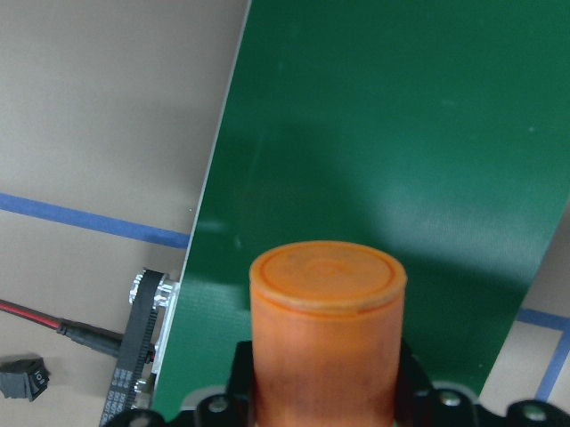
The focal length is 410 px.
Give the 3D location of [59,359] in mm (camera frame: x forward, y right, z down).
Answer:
(270, -150, 95)

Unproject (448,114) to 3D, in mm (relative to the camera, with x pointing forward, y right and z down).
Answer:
(165, 64, -40)

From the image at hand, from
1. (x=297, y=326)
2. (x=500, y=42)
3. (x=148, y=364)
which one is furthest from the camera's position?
(x=148, y=364)

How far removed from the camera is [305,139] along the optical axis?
6.57 inches

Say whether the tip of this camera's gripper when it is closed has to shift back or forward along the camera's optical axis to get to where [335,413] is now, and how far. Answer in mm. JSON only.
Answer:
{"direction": "back", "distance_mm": 41}

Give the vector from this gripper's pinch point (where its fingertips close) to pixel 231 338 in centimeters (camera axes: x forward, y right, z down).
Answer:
(2.8, -3.8, -0.1)

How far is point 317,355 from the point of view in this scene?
0.377ft

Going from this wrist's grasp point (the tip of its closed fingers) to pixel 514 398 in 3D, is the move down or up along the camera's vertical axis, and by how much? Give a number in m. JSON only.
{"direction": "down", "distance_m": 0.069}

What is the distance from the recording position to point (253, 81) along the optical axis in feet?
0.529

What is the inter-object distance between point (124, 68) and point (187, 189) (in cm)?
7.5

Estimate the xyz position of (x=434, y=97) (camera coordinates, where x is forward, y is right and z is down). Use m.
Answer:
(0.163, 0.058, -0.047)

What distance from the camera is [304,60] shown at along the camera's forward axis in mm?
159

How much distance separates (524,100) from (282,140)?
0.318 ft

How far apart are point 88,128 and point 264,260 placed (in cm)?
15.6

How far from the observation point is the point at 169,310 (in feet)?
0.610

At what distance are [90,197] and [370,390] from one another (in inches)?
7.85

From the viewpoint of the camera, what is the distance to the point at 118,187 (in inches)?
9.60

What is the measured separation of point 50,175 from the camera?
9.52 inches

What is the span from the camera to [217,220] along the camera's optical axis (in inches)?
6.88

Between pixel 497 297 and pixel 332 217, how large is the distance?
8.2cm

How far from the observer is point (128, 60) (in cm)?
22.8

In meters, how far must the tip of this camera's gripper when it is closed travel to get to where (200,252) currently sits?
0.067

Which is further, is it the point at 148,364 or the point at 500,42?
the point at 148,364

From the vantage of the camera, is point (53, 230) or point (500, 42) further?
point (53, 230)

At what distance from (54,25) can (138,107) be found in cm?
6.0

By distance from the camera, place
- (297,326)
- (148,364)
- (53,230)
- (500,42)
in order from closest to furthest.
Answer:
(297,326), (500,42), (148,364), (53,230)

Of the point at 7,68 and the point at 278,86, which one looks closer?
the point at 278,86
